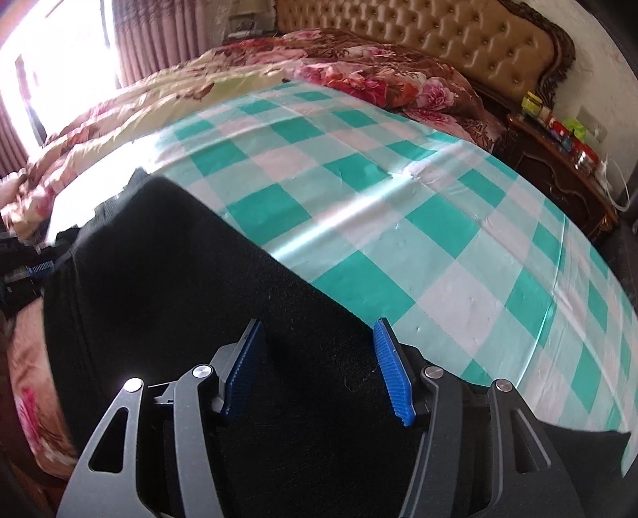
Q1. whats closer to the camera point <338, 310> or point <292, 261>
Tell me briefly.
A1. Depth-wise, of point <338, 310> and point <292, 261>, the nearer is point <338, 310>.

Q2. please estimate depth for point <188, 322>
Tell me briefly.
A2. The image puts point <188, 322> at a depth of 12.7 centimetres.

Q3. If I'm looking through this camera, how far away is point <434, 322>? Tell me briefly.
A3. From the lens, point <434, 322> is about 14.9 centimetres away.

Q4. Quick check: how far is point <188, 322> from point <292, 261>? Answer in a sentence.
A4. The vector from point <188, 322> to point <292, 261> has a length of 8.4 centimetres.

